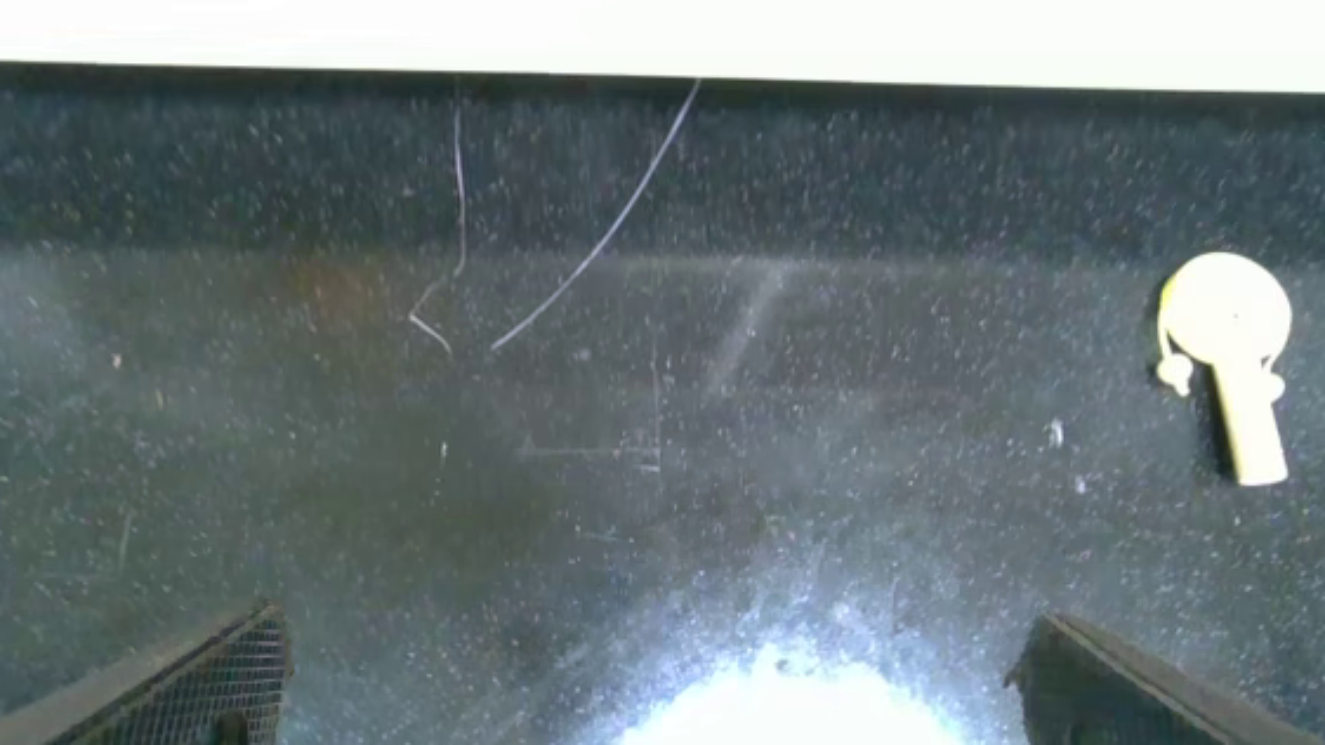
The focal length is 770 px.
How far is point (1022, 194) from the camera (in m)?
0.350
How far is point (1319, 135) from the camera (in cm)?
36.0
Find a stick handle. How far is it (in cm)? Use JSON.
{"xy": [1250, 427], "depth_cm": 31.8}
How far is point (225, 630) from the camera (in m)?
0.089
